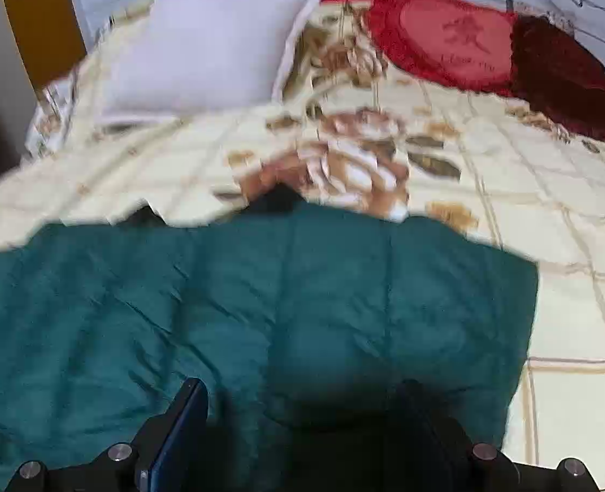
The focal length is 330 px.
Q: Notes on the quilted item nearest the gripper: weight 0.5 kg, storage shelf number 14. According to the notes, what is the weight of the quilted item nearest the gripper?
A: The notes give its weight as 0.5 kg.
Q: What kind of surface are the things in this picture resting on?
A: A bed with patterned bedding
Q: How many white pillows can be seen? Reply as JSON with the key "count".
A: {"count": 1}
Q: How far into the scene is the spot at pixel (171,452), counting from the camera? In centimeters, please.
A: 6.9
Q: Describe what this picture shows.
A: A gripper's dark fingers reach toward a quilted item lying on a bed, with a pillow and frilly cushions further back.
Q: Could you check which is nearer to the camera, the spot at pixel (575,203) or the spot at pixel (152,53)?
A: spot at pixel (575,203)
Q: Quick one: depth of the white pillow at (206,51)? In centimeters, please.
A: 54.6
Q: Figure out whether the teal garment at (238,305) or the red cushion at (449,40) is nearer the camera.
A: teal garment
